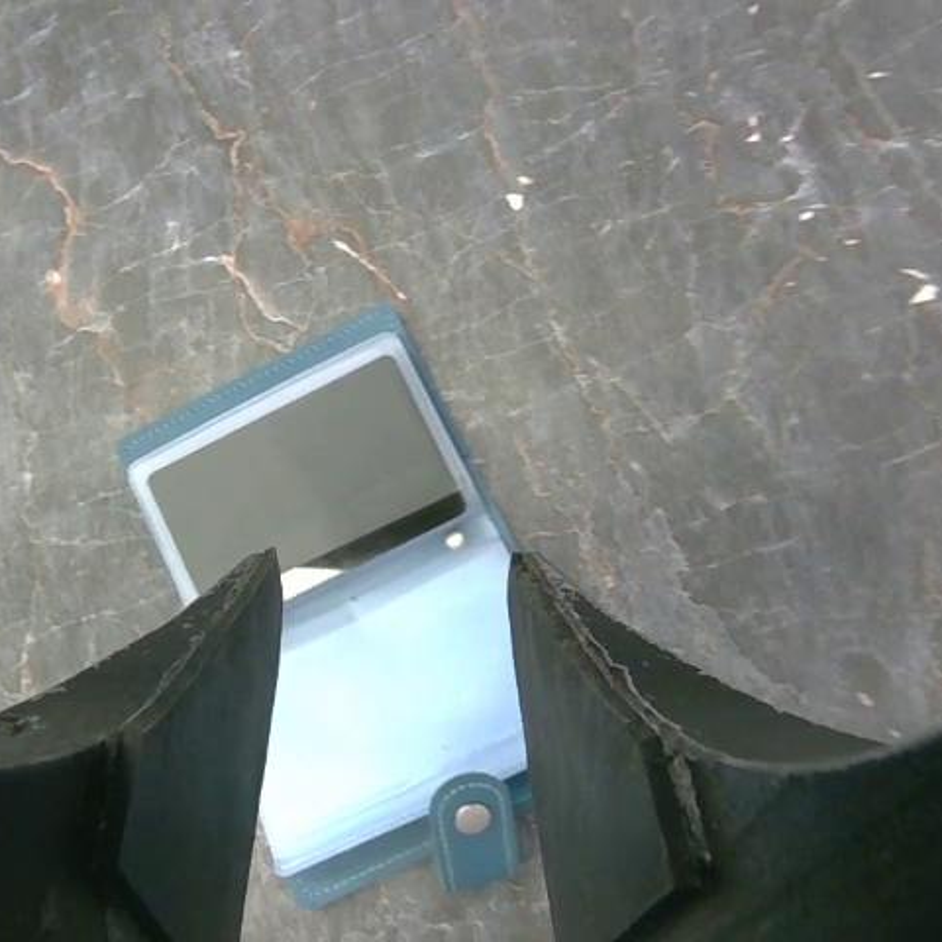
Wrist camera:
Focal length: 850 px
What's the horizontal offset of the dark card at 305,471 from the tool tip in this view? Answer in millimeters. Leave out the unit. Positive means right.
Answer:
-28
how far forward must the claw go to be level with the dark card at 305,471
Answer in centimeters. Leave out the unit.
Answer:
8.1
